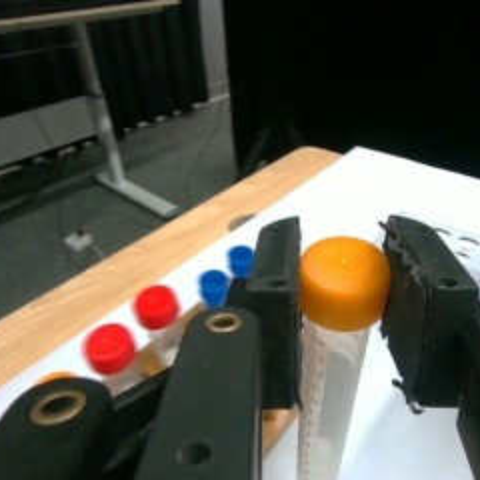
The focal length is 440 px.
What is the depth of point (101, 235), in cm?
153.9
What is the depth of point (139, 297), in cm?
21.0
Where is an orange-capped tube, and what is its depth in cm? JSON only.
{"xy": [335, 285], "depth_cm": 8.7}
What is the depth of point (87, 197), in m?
1.755
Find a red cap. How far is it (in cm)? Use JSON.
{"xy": [157, 303], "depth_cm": 20.7}
